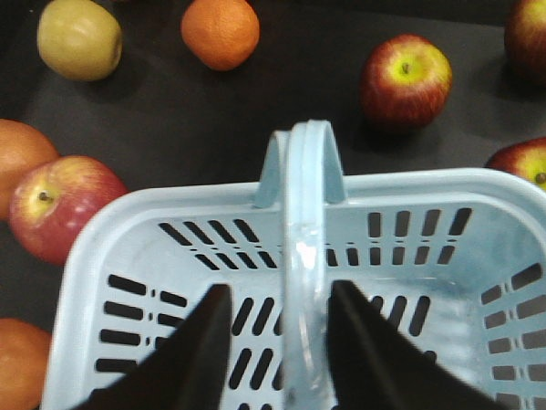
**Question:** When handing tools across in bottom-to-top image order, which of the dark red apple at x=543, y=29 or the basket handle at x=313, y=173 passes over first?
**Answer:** the basket handle

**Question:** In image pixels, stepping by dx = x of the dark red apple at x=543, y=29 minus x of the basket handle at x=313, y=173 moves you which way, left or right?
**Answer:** right

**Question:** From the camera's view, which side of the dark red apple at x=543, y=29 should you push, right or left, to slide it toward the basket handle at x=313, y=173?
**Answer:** right

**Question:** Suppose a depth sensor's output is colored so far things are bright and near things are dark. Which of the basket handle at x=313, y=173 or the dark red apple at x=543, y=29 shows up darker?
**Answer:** the basket handle

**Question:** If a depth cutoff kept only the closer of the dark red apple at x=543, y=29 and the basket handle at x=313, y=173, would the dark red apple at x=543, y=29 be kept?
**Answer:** no

